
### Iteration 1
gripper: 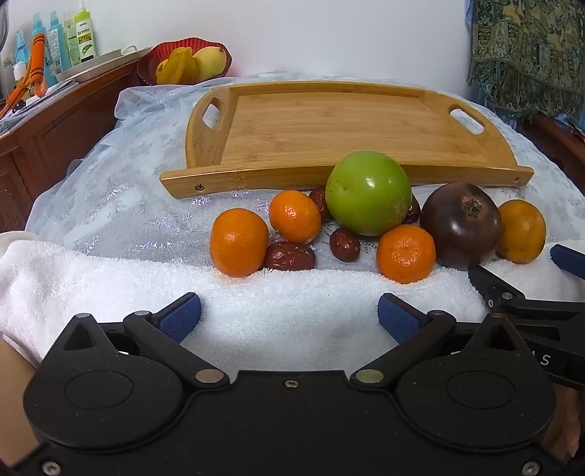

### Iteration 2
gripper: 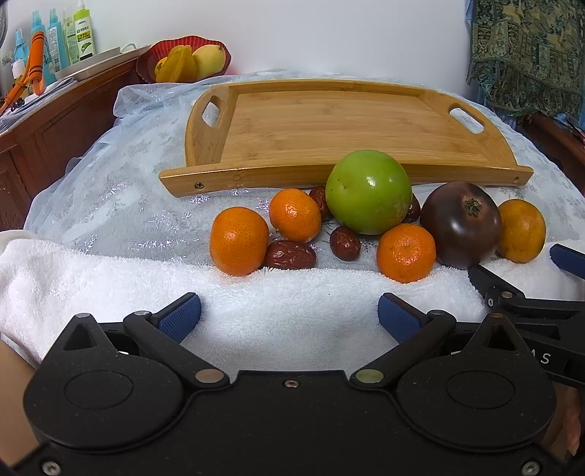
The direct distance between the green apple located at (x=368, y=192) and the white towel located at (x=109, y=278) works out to 7.1in.
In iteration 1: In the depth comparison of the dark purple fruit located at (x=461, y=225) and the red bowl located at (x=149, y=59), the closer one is the dark purple fruit.
